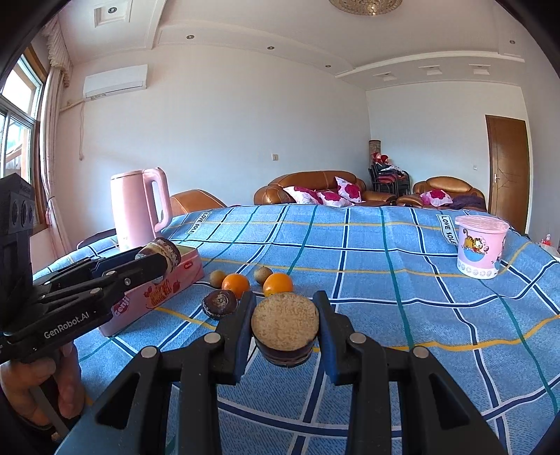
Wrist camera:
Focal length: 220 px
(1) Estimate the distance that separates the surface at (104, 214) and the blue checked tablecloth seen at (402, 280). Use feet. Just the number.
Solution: 8.5
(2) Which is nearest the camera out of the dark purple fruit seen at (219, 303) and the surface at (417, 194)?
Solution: dark purple fruit seen at (219, 303)
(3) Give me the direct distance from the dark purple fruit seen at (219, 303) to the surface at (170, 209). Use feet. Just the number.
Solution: 1.3
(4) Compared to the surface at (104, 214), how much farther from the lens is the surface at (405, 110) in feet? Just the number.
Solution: 4.7
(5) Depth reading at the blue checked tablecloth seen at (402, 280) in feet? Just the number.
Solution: 0.9
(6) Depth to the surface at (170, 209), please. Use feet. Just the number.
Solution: 1.7
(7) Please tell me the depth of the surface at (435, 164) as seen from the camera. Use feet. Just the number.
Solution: 9.9
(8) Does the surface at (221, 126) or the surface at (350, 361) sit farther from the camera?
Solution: surface at (221, 126)
